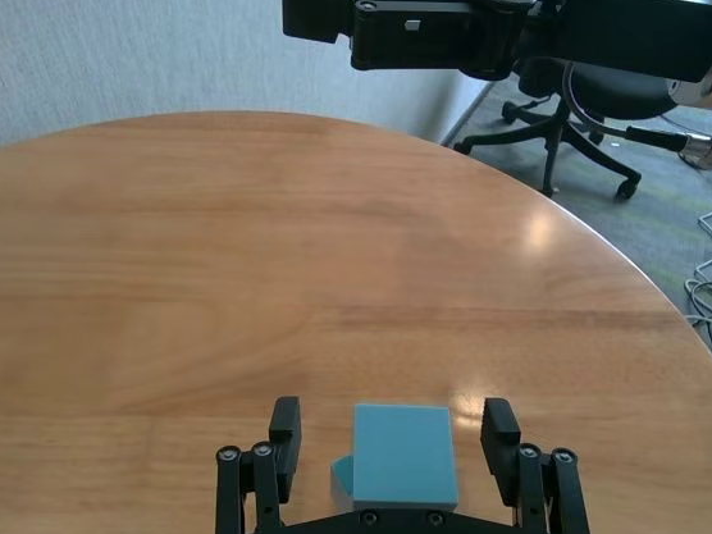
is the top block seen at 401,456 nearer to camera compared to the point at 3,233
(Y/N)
Y
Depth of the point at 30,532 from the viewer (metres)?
Its depth is about 0.205 metres.
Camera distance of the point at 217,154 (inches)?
16.2 inches, roughly.
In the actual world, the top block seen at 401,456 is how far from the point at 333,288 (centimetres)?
It comes to 17.9 centimetres.
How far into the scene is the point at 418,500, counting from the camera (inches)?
Estimated at 5.1 inches.
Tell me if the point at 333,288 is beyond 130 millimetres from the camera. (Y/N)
Y
